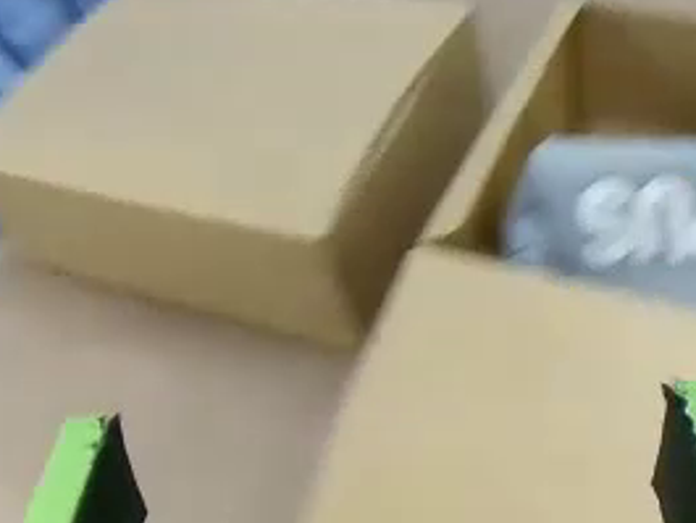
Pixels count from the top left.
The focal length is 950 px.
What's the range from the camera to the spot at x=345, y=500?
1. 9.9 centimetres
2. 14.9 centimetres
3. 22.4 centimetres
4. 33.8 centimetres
4.
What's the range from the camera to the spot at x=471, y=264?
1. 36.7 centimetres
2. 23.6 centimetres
1.
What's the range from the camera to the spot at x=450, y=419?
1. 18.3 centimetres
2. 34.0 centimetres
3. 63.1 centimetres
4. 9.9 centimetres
2.
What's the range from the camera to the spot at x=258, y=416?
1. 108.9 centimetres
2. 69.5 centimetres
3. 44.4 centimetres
3.
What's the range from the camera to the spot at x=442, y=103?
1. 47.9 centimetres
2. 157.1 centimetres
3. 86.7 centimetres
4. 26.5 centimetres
1.
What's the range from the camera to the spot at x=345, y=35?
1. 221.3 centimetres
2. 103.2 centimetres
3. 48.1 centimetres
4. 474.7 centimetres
3.
